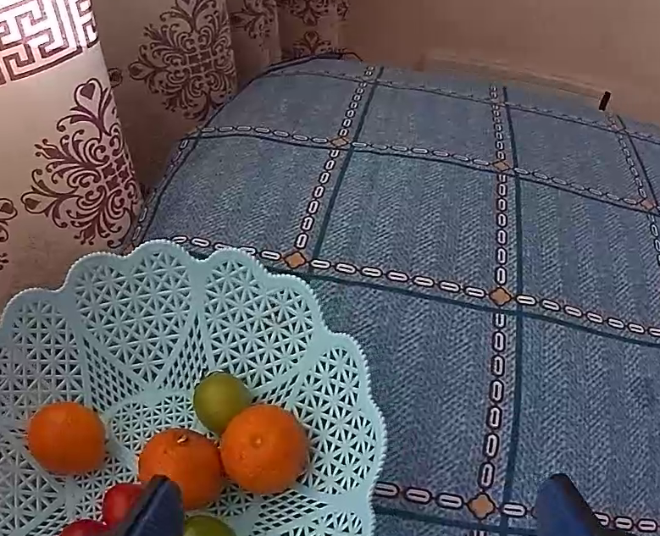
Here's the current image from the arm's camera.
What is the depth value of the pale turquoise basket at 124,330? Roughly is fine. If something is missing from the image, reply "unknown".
0.27 m

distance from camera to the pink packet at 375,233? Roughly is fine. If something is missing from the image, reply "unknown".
unknown

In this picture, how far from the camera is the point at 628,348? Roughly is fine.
0.28 m

